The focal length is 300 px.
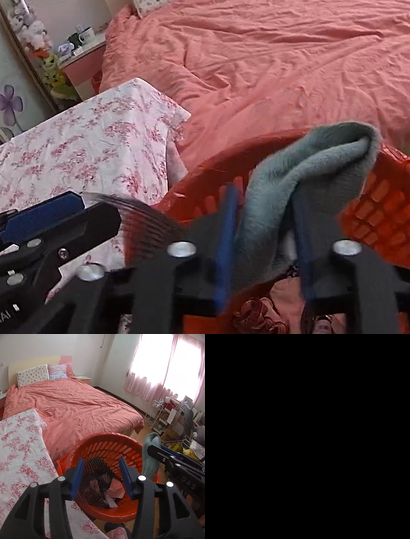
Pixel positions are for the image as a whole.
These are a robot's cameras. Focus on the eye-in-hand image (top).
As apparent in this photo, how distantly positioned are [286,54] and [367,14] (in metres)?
0.40

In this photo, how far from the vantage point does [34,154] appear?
0.48 meters

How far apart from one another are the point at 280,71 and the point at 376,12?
515 millimetres

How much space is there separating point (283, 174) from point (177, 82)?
2.970ft

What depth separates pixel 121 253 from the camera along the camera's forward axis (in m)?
0.27

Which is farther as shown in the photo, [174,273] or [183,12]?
[183,12]

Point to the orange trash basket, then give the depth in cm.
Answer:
(409, 204), 23.2 cm

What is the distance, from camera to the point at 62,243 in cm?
12.0

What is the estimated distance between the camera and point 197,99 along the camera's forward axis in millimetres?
870

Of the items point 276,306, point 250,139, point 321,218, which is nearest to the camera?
point 321,218

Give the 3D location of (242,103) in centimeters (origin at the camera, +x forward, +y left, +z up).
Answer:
(78.7, -9.7, 16.7)

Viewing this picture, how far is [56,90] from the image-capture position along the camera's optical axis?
224.9 cm

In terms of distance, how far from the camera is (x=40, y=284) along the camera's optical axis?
0.09 m

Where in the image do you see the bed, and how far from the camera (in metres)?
(315, 42), 0.909 metres

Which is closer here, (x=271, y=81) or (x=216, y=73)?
(x=271, y=81)

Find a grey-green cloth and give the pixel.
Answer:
(315, 165)

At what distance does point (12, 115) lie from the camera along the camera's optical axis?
73.74 inches

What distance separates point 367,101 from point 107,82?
110.7cm

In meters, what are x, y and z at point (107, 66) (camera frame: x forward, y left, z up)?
(1.477, 0.532, 0.501)

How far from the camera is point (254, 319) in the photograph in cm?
35.0
